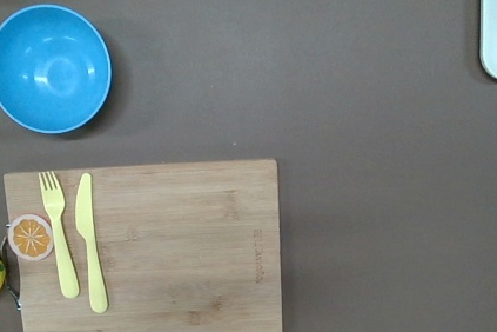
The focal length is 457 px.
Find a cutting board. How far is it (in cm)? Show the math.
Position in the image: (150, 254)
Edge pixels: (19, 265), (280, 252)
Span in pixels = √((280 − 19)² + (265 − 252)²) = 261 px
Physical span ≈ 32.5 cm
Distance = focal length × physical span / span in pixels = 457 × 32.5 / 261 = 56.9 cm
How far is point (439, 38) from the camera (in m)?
0.532
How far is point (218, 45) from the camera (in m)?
0.536
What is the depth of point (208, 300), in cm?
56.8
